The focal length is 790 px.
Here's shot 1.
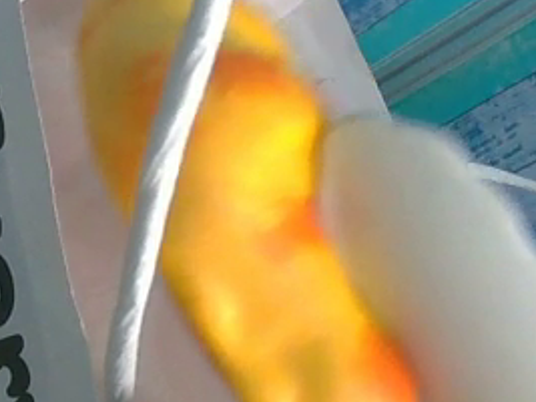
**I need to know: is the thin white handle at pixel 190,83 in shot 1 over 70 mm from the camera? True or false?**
true

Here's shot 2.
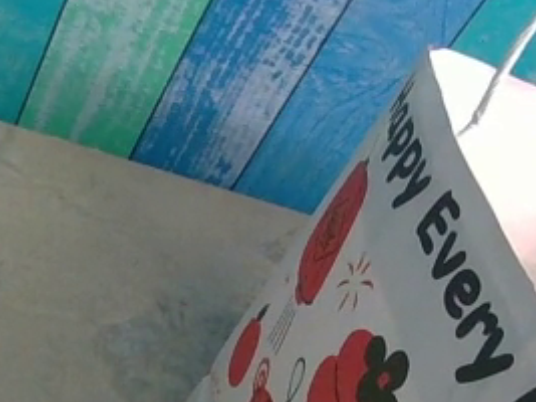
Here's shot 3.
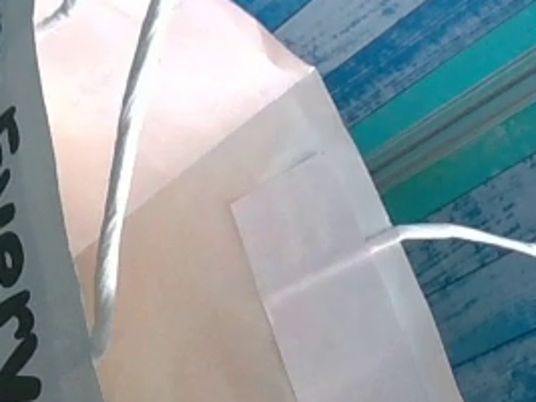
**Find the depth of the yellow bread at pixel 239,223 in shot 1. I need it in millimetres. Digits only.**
135

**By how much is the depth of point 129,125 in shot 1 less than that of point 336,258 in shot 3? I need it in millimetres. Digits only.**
124

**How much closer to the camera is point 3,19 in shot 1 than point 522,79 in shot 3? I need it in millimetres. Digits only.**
710

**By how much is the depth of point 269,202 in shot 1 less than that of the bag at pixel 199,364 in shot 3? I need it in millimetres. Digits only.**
134

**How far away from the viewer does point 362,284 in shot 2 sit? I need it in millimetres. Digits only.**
267

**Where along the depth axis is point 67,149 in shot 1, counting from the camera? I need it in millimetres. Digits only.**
242

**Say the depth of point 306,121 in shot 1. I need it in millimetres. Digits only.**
142

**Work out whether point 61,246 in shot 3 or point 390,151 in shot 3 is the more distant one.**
point 390,151 in shot 3

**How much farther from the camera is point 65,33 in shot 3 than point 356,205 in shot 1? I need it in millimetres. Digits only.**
107

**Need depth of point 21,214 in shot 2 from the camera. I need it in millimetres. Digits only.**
505

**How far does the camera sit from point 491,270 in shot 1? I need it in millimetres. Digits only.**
134

